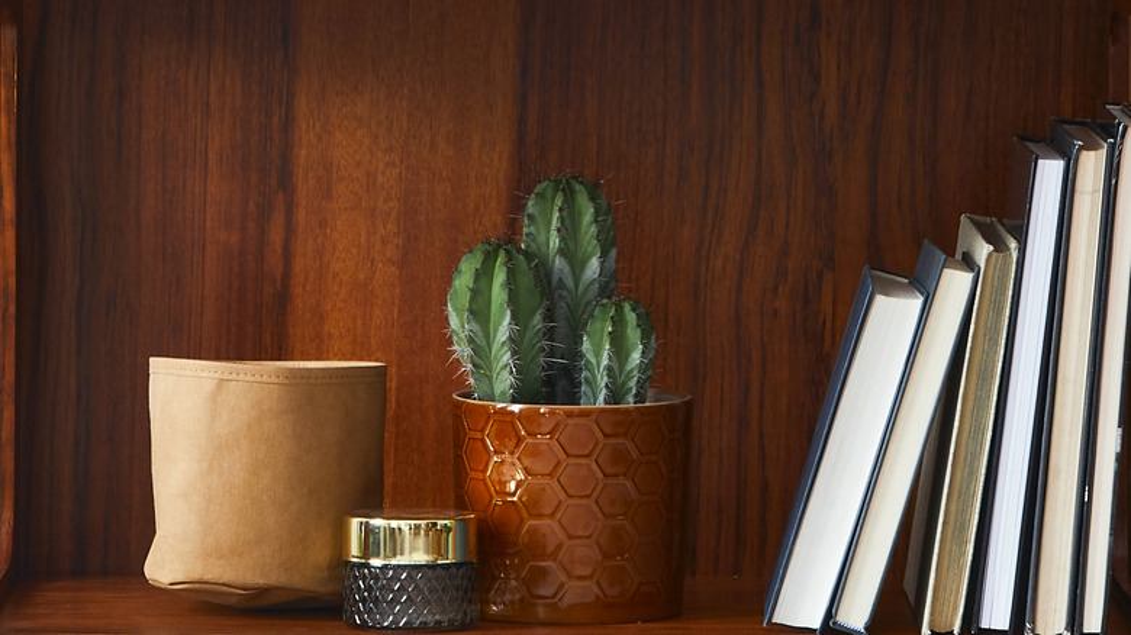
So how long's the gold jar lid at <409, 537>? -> 0.062 m
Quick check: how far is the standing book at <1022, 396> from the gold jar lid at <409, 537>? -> 0.305 m
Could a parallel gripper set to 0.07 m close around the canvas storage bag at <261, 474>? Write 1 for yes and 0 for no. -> 0
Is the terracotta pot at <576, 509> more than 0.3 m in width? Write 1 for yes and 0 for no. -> 0
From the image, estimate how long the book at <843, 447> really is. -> 0.176 m
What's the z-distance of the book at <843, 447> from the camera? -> 1.002 m
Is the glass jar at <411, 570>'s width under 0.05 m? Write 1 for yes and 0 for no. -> 0
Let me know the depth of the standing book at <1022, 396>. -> 1.005 m
